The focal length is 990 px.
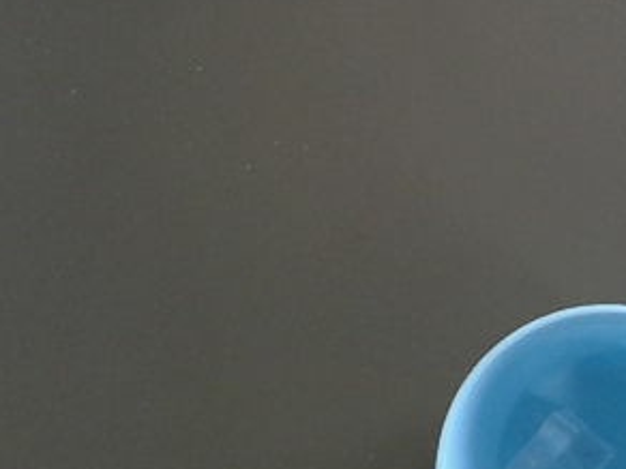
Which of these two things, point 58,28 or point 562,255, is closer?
point 562,255

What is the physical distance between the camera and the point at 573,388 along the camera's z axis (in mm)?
285

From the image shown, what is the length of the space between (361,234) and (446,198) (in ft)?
0.098

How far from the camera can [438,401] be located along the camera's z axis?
305 mm

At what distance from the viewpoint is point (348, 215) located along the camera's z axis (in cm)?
32.0

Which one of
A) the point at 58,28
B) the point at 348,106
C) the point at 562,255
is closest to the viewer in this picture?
the point at 562,255

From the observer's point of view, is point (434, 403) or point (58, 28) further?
point (58, 28)

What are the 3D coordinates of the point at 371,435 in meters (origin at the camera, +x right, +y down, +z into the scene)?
(0.018, 0.061, 0.309)

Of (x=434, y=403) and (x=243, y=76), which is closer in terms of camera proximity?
(x=434, y=403)

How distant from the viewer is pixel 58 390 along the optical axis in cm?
33.5

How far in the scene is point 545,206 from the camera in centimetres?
30.6

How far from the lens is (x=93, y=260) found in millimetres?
339

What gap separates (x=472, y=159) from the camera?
0.313 meters

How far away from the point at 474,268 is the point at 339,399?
0.191ft

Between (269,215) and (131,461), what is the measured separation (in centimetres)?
8.8

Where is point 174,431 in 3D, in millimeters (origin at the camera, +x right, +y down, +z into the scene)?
(-43, 62, 324)

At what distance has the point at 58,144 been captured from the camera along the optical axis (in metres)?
0.348

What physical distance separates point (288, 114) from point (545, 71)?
86mm

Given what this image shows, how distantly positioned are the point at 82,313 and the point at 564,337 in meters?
0.168

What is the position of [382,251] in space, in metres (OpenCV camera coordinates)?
(0.022, 0.005, 0.316)

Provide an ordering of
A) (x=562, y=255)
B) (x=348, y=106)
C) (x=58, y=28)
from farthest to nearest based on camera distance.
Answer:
1. (x=58, y=28)
2. (x=348, y=106)
3. (x=562, y=255)

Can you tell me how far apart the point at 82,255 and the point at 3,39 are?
8.5 cm

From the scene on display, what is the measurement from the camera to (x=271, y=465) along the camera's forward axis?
1.034 ft
